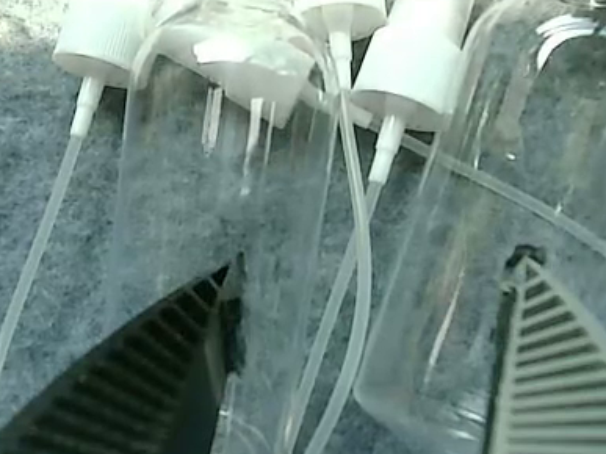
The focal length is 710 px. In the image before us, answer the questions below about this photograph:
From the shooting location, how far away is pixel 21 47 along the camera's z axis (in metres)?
0.188

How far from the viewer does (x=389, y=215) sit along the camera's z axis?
17.2 cm

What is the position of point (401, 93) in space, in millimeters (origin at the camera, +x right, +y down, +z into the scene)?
(21, -29, 154)

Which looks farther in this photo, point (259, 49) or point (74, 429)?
point (259, 49)

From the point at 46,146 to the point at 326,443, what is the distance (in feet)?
0.341

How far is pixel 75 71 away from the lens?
0.557ft

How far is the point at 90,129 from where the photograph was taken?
18.3 cm

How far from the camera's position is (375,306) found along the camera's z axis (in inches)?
6.72

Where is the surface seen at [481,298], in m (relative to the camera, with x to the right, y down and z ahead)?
(0.041, 0.016, 0.168)

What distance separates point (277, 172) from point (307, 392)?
0.174ft

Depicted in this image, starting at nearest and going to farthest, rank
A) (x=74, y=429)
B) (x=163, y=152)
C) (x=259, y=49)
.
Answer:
(x=74, y=429), (x=259, y=49), (x=163, y=152)

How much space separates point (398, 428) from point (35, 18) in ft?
0.467

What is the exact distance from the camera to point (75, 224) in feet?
0.595

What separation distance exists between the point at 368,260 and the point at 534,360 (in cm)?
7.2

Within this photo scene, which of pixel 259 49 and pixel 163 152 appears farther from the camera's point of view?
pixel 163 152

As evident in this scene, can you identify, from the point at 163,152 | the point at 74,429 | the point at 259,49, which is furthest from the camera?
the point at 163,152

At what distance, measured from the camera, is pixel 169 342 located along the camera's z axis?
111mm

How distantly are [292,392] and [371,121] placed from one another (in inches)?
2.63

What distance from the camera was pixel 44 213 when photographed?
18.2 centimetres

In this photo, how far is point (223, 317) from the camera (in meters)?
0.124

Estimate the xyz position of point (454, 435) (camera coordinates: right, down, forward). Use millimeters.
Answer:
(34, 47, 166)

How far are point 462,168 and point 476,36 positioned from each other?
0.033 metres
